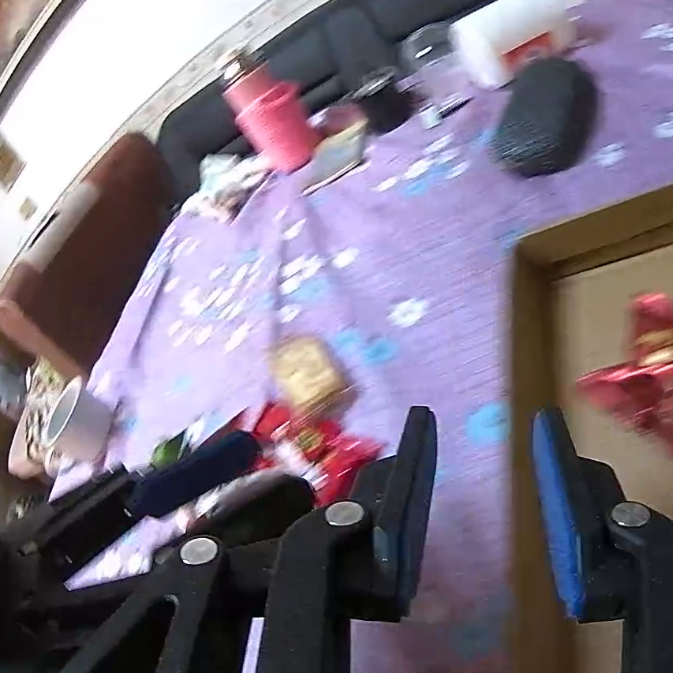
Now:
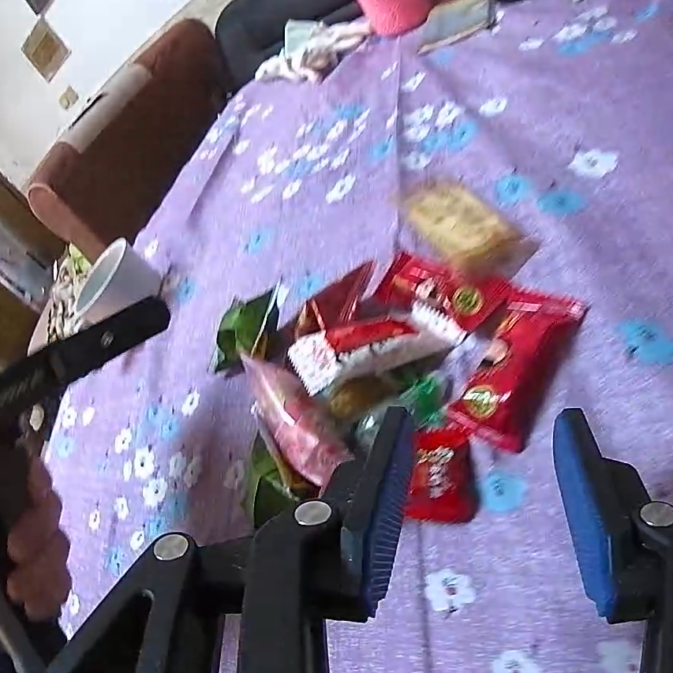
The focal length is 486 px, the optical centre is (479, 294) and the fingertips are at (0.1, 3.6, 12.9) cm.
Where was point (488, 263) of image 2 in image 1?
[321, 410]
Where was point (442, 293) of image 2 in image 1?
[290, 435]
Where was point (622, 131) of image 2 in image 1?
[433, 278]
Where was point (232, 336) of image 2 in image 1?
[160, 467]
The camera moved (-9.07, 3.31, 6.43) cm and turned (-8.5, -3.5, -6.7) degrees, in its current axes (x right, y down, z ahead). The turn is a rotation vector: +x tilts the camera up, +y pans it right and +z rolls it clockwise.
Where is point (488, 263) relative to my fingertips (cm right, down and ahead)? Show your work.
Match in image 1: (321, 410)
Lens distortion: too large to triangulate
Depth by eye ≈ 23.5 cm
Right of the camera = (x - centre x) · depth / focal length = (488 - 479) · 23.5 / 486 = 0.4 cm
Down from the camera = (y - centre y) · depth / focal length = (263 - 294) · 23.5 / 486 = -1.5 cm
Offset = (right, down, depth) - fingertips = (0.4, -1.5, 23.5) - (0.1, 3.6, 12.9) = (0.3, -5.1, 10.6) cm
Between the fingers? no
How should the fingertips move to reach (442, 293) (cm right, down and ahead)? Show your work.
Match in image 1: (290, 435)
Lens distortion: too large to triangulate
Depth by eye ≈ 23.0 cm
Right of the camera = (x - centre x) · depth / focal length = (442 - 479) · 23.0 / 486 = -1.8 cm
Down from the camera = (y - centre y) · depth / focal length = (293 - 294) · 23.0 / 486 = 0.0 cm
Offset = (right, down, depth) - fingertips = (-1.8, 0.0, 23.0) - (0.1, 3.6, 12.9) = (-1.9, -3.6, 10.1) cm
Between the fingers? no
